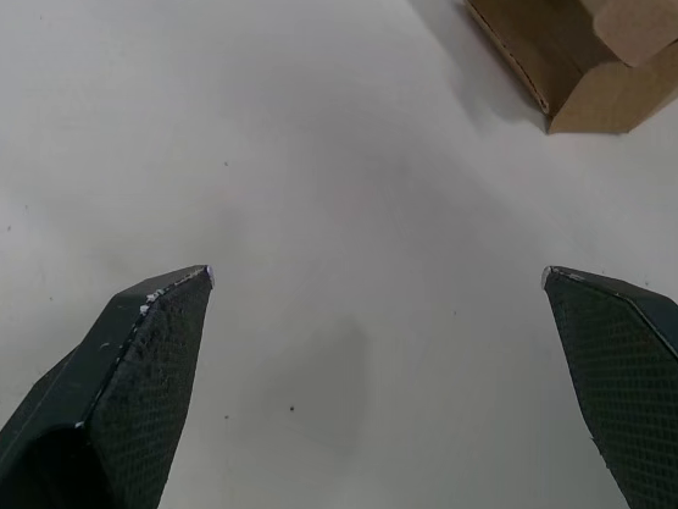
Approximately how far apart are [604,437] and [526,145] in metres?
0.109

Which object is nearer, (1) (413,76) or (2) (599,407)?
(2) (599,407)

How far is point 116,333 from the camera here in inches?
2.61

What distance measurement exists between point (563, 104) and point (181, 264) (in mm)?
141

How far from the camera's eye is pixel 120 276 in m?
0.116

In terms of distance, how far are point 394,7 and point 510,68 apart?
4.9cm

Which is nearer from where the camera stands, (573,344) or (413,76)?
(573,344)

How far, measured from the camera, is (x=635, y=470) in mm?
72

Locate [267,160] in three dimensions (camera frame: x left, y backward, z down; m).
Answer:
(0.020, -0.135, -0.027)

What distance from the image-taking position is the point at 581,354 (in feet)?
0.292

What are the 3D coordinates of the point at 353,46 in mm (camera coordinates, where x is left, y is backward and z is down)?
(-5, -159, -69)

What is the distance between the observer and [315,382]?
11.4 cm

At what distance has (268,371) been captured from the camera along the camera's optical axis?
0.110 m

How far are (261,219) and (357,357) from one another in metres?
0.044

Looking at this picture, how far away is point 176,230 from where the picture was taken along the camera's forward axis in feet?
0.400

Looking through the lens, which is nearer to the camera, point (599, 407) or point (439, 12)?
point (599, 407)

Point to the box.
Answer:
(590, 37)

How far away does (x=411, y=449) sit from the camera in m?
0.115
